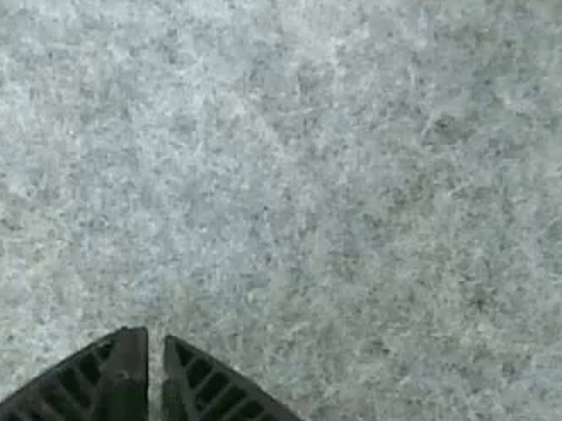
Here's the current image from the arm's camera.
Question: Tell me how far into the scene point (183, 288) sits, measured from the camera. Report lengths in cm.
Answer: About 13.8cm.

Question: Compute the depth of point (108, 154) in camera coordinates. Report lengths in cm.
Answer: About 14.0cm.

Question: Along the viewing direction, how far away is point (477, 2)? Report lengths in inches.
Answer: About 6.0in.

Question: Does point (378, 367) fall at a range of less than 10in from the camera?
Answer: Yes.

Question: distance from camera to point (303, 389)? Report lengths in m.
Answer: About 0.138m.

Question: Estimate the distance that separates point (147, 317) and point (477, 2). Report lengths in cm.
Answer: About 8.7cm.

